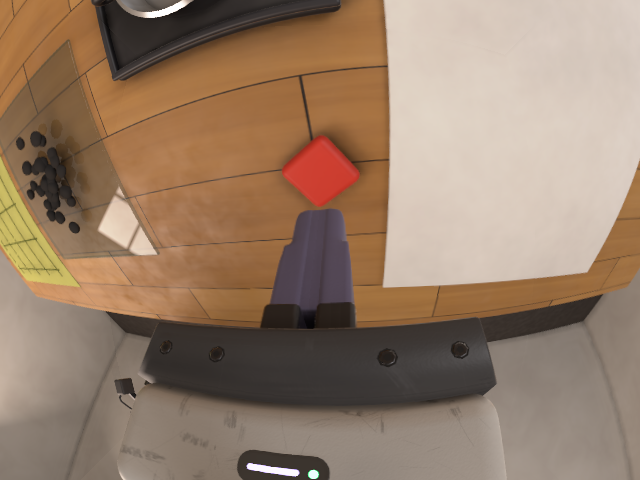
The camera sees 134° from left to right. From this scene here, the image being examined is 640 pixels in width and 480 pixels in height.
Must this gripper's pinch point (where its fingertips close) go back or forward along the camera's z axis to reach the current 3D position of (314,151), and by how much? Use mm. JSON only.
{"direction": "forward", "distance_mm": 80}

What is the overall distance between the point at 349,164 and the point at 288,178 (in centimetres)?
5.3

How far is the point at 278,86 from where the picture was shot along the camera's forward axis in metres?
0.191

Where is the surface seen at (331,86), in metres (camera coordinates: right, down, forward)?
(0.009, -0.118, 0.188)

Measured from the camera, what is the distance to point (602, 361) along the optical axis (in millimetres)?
1230

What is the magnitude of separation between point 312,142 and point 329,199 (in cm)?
5.4

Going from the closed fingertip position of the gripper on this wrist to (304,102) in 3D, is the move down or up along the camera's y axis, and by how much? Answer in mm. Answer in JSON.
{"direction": "up", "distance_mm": 110}

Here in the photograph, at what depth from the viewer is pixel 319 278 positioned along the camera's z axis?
0.089m

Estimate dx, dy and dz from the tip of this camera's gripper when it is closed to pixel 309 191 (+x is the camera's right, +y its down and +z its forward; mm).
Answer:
(-12, -43, 105)

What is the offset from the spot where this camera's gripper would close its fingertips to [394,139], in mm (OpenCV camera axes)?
(58, -83, 77)

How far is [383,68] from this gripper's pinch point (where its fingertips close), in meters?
0.144

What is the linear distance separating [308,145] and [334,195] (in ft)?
0.164

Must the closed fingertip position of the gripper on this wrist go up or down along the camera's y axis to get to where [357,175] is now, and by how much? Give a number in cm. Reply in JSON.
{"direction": "up", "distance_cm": 5.5}

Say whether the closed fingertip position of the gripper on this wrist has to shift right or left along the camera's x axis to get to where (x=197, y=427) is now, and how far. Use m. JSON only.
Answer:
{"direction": "left", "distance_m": 0.031}

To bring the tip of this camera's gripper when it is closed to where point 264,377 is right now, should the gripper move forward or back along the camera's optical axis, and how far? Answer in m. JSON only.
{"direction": "back", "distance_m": 0.073}

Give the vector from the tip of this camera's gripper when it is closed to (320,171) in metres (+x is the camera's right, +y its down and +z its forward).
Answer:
(-0.002, -0.057, 0.091)

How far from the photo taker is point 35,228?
334mm

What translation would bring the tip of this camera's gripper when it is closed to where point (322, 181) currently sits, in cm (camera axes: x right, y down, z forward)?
(0.0, -5.0, 9.7)

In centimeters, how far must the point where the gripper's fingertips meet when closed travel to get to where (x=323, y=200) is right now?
11.5

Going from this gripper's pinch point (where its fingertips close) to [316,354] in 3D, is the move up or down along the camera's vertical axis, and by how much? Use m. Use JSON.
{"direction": "down", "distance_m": 0.027}
